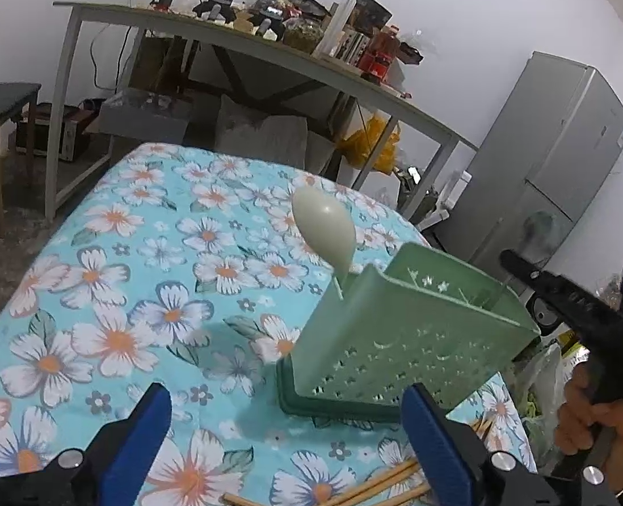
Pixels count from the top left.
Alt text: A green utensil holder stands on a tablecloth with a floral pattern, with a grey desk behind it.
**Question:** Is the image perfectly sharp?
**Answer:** No, it looks somewhat soft and grainy.

**Question:** What's the distance between the spot at (230, 66) and the cream spoon at pixel (325, 231)?
**Answer:** 65.6 inches

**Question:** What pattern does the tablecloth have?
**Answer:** Floral

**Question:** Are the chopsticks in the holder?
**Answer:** No, they're lying on the table.

**Question:** how far past the cream spoon at pixel (325, 231) is the spot at (230, 66), depth-wise
**Answer:** 52.1 inches

**Question:** Am I right that the spot at (29, 293) is closer to the camera than the spot at (316, 104), or not? Reply YES or NO.
**Answer:** YES

